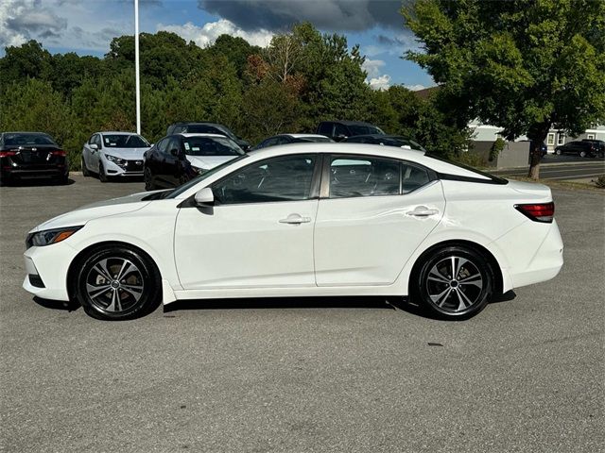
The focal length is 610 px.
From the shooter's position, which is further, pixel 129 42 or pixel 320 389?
pixel 129 42

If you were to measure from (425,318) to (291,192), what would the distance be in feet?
5.42

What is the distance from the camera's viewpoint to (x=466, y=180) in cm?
549

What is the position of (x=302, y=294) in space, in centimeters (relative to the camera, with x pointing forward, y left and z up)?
(541, 0, -61)

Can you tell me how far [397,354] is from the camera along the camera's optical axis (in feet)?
15.1

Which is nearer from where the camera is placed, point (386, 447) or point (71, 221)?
point (386, 447)

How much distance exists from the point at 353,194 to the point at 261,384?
1995mm

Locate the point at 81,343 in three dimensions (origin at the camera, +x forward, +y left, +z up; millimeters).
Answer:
(4816, 1737, -926)

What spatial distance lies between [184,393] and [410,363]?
1.62 metres

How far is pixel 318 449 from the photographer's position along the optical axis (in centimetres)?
321

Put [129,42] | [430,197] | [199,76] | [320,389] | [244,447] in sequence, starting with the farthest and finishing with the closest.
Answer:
[129,42] → [199,76] → [430,197] → [320,389] → [244,447]

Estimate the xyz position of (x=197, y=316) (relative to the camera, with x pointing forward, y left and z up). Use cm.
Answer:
(552, 95, -81)

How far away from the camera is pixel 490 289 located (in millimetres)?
5418

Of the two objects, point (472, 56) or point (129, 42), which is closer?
point (472, 56)

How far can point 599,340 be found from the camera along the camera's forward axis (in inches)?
197

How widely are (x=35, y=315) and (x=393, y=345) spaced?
323cm

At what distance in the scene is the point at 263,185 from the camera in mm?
5371

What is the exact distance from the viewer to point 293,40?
188ft

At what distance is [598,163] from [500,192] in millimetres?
41589

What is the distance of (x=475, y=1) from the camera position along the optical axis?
67.2 feet

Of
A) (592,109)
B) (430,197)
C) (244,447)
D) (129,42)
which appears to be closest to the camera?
(244,447)

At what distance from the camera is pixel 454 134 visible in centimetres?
3428

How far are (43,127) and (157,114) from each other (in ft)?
20.2
